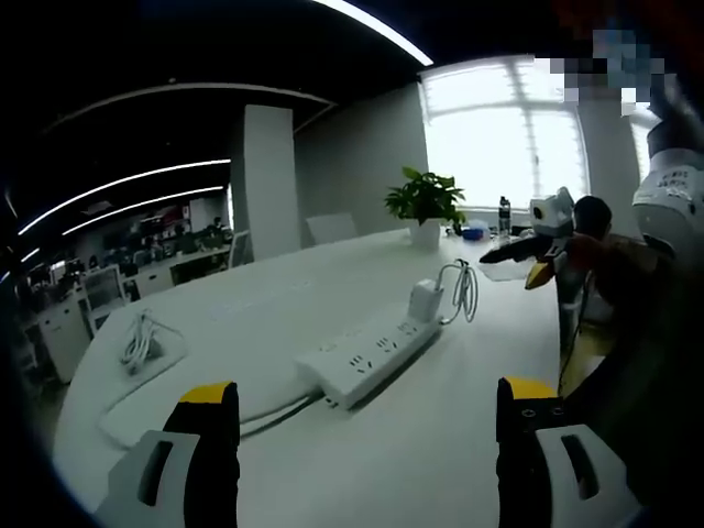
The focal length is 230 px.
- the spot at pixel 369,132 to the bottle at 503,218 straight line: 231.0 centimetres
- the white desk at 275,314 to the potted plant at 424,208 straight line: 73.1 centimetres
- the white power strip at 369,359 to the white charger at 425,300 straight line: 11.3 centimetres
